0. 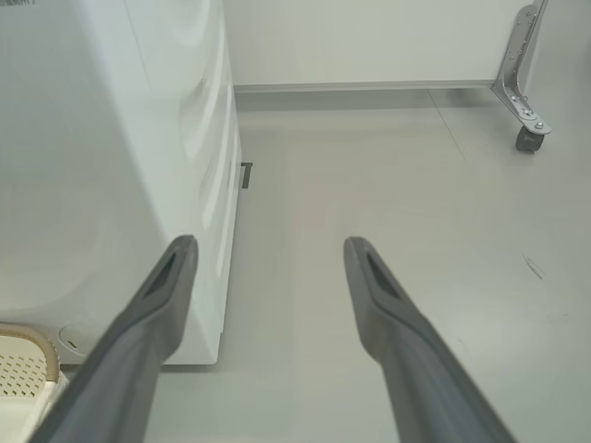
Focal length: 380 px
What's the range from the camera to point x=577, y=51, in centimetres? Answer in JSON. {"estimate_cm": 109}
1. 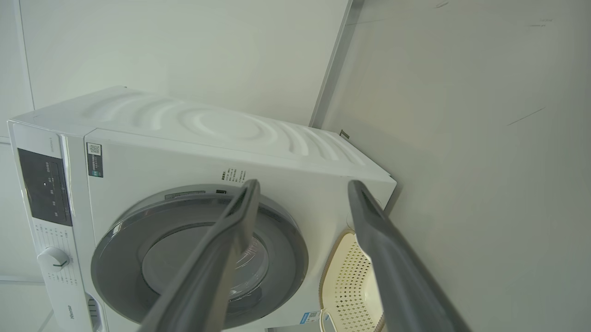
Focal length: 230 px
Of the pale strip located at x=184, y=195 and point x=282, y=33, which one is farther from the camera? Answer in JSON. {"estimate": "point x=282, y=33"}
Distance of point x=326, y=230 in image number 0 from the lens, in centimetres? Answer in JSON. {"estimate_cm": 62}
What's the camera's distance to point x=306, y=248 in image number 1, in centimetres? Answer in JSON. {"estimate_cm": 53}
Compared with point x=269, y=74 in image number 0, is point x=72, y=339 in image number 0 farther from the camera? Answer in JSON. {"estimate": false}
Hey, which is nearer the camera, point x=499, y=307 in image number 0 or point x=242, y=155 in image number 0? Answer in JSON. {"estimate": "point x=499, y=307 in image number 0"}
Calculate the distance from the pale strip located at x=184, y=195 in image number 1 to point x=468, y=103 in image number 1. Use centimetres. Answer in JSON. {"estimate_cm": 61}
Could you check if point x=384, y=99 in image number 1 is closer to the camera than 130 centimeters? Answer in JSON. {"estimate": true}
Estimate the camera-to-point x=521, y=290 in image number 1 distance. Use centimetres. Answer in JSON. {"estimate_cm": 33}
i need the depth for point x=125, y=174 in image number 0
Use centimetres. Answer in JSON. {"estimate_cm": 22}
